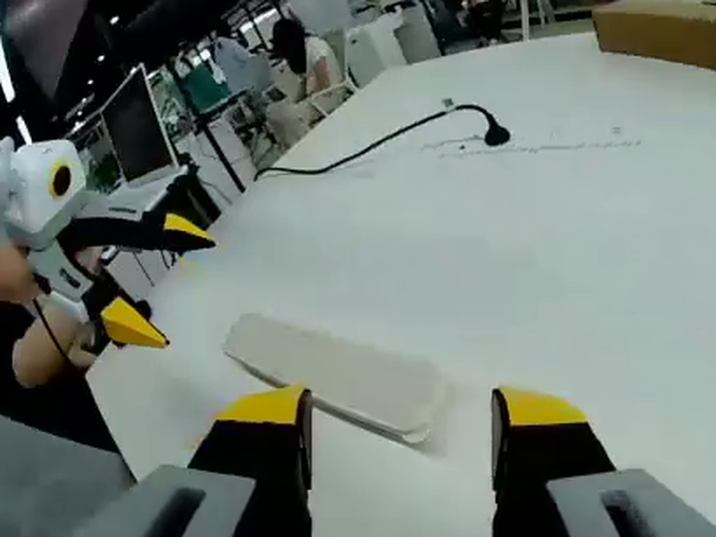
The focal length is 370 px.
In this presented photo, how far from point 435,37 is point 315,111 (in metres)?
2.466

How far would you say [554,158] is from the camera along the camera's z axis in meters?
0.386

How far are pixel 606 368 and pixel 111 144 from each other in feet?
3.727

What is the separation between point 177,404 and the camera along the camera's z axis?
1.215 feet

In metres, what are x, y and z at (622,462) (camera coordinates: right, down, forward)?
(0.152, 0.124, 0.157)

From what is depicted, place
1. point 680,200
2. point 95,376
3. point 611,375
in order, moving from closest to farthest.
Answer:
point 611,375
point 680,200
point 95,376

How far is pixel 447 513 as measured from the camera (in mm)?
191

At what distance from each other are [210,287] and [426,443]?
0.408m

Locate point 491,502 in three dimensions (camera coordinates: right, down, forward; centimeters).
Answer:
(7.6, 14.7, 18.4)

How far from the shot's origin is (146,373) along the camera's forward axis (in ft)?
1.456

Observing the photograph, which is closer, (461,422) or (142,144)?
(461,422)

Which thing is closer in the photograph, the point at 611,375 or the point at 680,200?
the point at 611,375

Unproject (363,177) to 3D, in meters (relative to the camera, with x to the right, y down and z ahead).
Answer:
(0.007, -0.142, 0.568)

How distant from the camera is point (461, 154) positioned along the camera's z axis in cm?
48.7

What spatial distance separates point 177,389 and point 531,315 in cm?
38.7

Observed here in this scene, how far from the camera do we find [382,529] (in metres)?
0.199

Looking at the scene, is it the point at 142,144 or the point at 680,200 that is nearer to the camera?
the point at 680,200

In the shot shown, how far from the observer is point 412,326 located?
12.40 inches

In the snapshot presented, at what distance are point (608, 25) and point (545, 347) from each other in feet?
2.324

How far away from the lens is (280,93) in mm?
2940

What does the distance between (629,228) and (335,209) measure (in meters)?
0.387

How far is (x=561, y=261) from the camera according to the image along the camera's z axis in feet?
0.935

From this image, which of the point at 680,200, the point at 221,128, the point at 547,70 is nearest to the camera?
the point at 680,200
